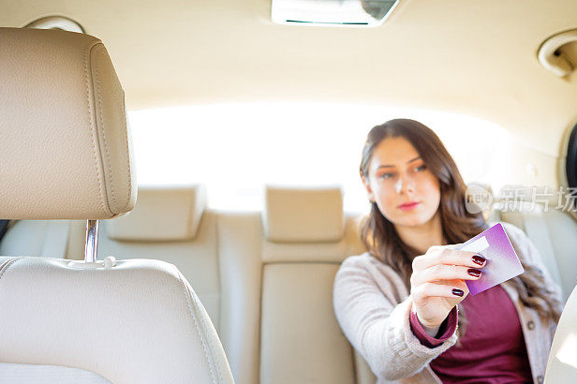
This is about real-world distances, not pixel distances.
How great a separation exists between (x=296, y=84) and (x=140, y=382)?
1.57 meters

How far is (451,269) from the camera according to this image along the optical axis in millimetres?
969

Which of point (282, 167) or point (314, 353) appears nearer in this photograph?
point (314, 353)

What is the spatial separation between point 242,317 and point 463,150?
50.1 inches

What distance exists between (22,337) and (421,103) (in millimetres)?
1916

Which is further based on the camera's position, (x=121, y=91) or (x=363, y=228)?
(x=363, y=228)

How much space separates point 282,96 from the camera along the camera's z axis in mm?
2332

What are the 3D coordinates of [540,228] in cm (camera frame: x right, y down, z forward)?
(104, 15, 233)

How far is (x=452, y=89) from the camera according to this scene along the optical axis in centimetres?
225

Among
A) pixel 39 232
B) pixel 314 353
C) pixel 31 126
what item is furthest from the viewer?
pixel 39 232

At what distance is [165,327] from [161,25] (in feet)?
3.80

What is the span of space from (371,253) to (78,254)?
1.14 m

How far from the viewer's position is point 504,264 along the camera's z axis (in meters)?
0.87

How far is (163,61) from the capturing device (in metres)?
2.02

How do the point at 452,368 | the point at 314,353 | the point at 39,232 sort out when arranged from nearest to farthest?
the point at 452,368 < the point at 314,353 < the point at 39,232

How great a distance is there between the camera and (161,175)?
2.44m

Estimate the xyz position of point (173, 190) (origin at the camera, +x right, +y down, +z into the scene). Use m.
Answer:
(-0.43, -0.01, 2.13)

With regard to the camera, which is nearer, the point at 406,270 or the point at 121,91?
the point at 121,91

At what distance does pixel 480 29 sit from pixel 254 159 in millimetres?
1080

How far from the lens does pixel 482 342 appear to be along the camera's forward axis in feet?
5.21

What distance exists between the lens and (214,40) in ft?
6.16

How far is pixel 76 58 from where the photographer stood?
3.07 ft

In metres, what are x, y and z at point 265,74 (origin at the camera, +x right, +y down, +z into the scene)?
(-0.09, -0.44, 2.15)
